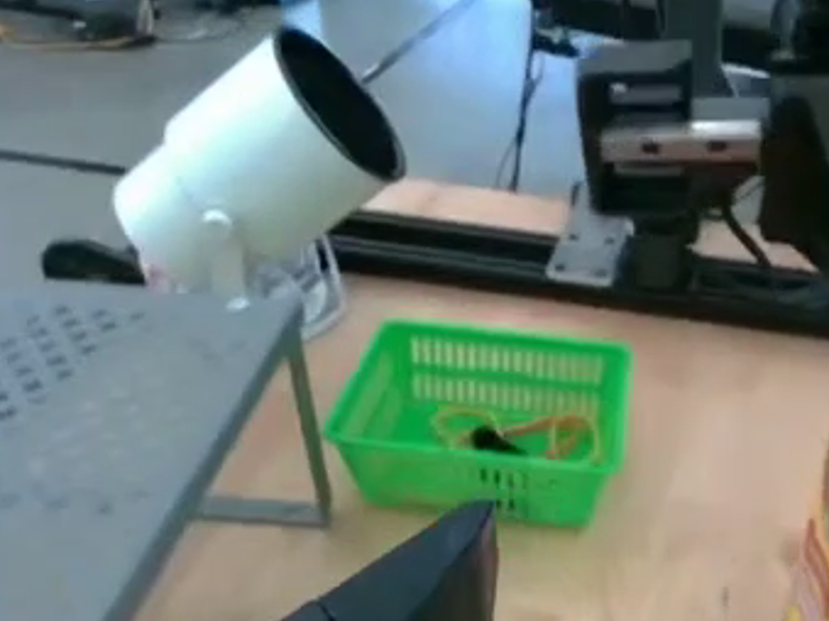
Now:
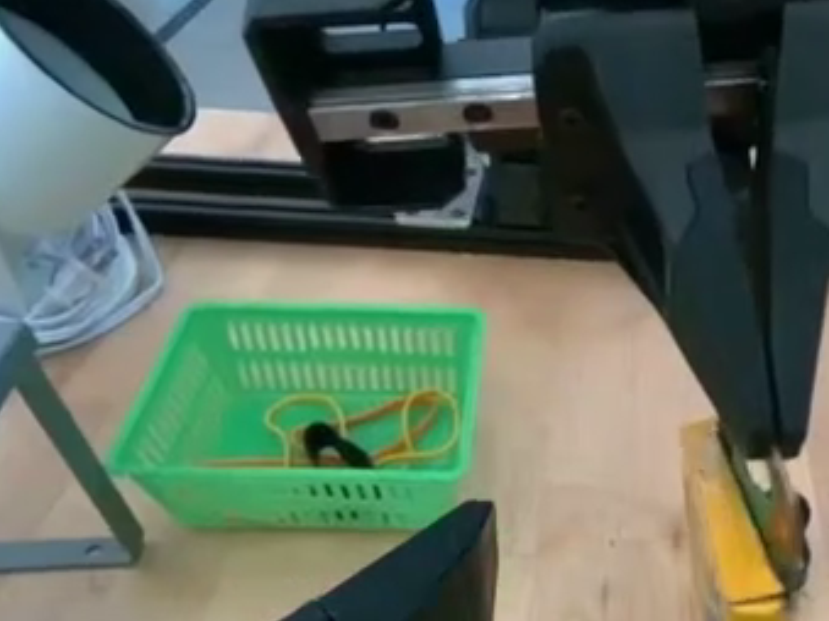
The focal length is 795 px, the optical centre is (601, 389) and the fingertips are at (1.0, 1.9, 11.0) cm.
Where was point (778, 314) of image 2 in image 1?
out of view
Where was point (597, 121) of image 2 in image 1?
[812, 145]
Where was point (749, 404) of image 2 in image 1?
out of view
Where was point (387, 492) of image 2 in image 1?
[547, 485]
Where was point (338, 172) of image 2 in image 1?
[602, 189]
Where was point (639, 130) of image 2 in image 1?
out of view
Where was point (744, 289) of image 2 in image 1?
out of view
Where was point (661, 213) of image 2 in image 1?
out of view
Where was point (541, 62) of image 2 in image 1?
[777, 105]
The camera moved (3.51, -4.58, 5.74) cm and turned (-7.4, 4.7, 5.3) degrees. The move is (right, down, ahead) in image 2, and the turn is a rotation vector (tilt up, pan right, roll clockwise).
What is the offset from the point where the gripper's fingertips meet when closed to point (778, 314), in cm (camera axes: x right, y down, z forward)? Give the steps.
Match in image 1: out of view, so can't triangulate
Depth ≈ 13.4 cm
Right of the camera = (x - centre x) × depth / focal length = (778 - 601) × 13.4 / 795 = 3.0 cm
Down from the camera = (y - centre y) × depth / focal length = (314 - 389) × 13.4 / 795 = -1.3 cm
Offset = (right, down, depth) - fingertips = (3.0, -1.3, 13.4) - (1.0, 1.9, 11.0) = (2.0, -3.2, 2.4) cm
Would the fingertips close on that exact spot? no
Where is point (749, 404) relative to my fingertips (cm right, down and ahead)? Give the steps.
Match in image 1: out of view, so can't triangulate
Depth ≈ 13.0 cm
Right of the camera = (x - centre x) × depth / focal length = (749 - 601) × 13.0 / 795 = 2.4 cm
Down from the camera = (y - centre y) × depth / focal length = (404 - 389) × 13.0 / 795 = 0.2 cm
Offset = (right, down, depth) - fingertips = (2.4, 0.2, 13.0) - (1.0, 1.9, 11.0) = (1.4, -1.7, 2.0) cm
Would the fingertips close on that exact spot? no
